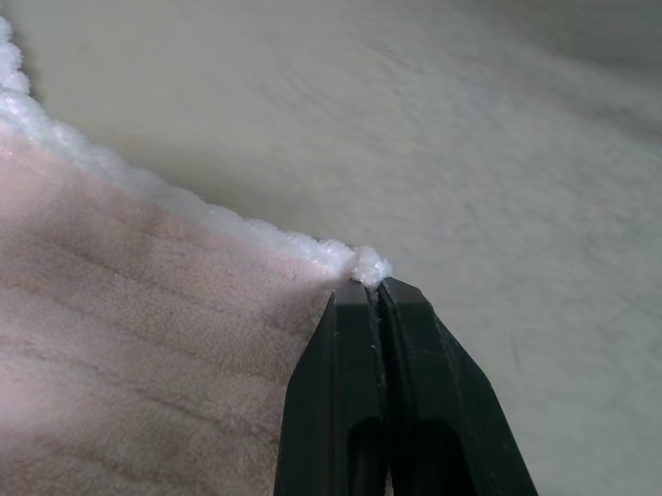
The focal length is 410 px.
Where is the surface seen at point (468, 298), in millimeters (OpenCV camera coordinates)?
(34, 12, 103)

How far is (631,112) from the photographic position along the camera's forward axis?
5.51 inches

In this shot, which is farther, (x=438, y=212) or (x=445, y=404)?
(x=438, y=212)

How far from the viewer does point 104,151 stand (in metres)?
0.104

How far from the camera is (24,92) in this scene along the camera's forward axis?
11.0 cm

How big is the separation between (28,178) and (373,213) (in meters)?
0.087

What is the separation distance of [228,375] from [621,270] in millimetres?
106

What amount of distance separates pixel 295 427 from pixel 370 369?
0.015 m

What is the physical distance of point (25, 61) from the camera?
0.391 feet

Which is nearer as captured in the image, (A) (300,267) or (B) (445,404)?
(B) (445,404)

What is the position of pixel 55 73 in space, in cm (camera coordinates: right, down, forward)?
(-8.1, -5.2, 11.7)

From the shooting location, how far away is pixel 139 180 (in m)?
0.101

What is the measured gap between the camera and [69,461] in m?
0.076

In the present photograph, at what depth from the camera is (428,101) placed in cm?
13.1

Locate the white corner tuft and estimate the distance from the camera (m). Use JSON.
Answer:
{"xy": [368, 266], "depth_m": 0.098}

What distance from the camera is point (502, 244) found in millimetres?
112

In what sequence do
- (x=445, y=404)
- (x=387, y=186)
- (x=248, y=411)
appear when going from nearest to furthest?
(x=445, y=404) → (x=248, y=411) → (x=387, y=186)
